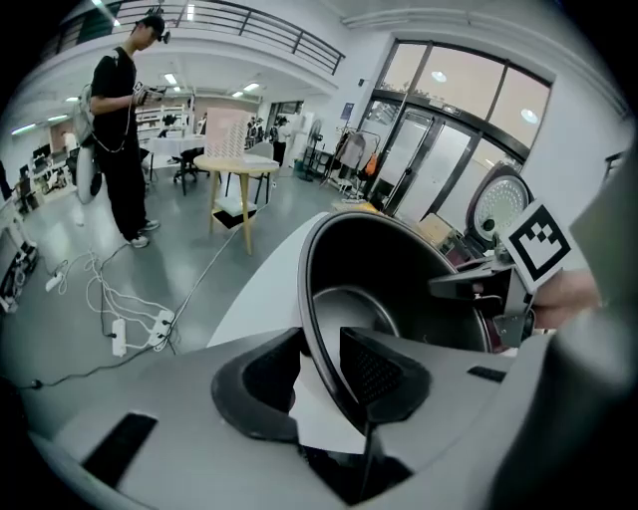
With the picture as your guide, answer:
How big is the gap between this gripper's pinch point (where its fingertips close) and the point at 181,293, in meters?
1.15

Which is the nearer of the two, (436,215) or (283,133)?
(436,215)

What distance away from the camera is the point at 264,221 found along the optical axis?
165.3 centimetres

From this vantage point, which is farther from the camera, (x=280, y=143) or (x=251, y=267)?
(x=280, y=143)

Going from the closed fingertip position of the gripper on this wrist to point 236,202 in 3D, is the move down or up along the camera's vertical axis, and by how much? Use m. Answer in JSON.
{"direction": "up", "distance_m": 0.498}

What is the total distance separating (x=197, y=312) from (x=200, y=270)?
33.9 cm

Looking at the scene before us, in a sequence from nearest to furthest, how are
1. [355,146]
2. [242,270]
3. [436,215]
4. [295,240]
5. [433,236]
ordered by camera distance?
[295,240], [242,270], [433,236], [436,215], [355,146]

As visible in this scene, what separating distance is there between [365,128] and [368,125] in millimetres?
123

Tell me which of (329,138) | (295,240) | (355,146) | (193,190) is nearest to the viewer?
(295,240)

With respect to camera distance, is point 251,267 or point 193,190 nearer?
point 251,267

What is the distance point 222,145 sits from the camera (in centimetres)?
71.4

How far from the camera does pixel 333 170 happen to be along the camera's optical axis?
3.62m

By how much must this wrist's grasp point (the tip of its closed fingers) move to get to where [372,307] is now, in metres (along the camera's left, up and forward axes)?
(-0.063, -0.020, 0.086)

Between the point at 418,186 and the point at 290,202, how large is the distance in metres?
2.52

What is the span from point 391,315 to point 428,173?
11.096 ft

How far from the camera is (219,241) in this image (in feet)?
3.90

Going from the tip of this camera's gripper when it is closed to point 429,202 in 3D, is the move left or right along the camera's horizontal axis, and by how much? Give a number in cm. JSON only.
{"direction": "right", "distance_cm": 212.5}

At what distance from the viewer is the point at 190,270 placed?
904 millimetres

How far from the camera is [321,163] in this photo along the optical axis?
3614 millimetres

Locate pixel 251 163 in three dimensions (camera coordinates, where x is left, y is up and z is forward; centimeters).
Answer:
(40.8, 53.8, 76.7)

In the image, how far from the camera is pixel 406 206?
2.88m

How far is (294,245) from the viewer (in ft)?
1.19

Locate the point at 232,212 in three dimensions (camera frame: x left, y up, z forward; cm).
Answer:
(68.5, 32.7, 105.4)

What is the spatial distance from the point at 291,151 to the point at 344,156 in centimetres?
181.9

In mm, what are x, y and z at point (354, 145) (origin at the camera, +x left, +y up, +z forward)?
(-748, 2418, 2875)

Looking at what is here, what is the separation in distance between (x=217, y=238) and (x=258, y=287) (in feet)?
4.19

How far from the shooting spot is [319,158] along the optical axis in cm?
355.7
